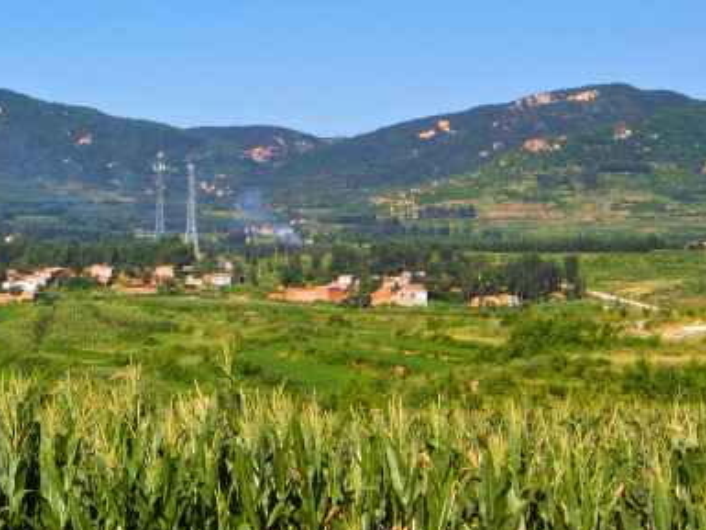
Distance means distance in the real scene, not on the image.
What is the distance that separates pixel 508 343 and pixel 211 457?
3256 centimetres

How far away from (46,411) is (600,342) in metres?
30.9

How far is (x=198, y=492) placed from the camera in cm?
814

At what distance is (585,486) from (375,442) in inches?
57.8

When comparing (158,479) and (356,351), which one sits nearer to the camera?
(158,479)

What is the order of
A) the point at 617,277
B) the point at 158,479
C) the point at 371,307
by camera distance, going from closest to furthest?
the point at 158,479 < the point at 371,307 < the point at 617,277

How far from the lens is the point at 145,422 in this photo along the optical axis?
862cm

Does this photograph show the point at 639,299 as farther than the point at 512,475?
Yes

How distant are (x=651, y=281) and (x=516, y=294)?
8.04 meters

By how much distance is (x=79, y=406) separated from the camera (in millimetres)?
9520

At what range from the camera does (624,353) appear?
36.3 meters

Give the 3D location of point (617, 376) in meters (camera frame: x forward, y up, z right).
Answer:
(31.66, -2.47, 5.66)

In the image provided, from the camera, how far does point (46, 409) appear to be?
9.11 meters

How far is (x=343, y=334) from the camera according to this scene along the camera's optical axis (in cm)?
4508

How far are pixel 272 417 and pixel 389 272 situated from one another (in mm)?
67510

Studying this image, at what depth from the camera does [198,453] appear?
8318 millimetres

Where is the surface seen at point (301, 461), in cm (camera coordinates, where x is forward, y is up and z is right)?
(878, -130, -40)

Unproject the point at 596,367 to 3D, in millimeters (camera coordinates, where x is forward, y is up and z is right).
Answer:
(33020, -2371, 5462)

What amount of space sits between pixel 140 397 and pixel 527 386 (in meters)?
19.7

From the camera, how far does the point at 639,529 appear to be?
855 centimetres

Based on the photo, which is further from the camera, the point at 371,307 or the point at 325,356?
the point at 371,307

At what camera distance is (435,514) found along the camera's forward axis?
332 inches

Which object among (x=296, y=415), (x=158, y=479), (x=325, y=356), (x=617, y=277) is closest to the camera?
(x=158, y=479)
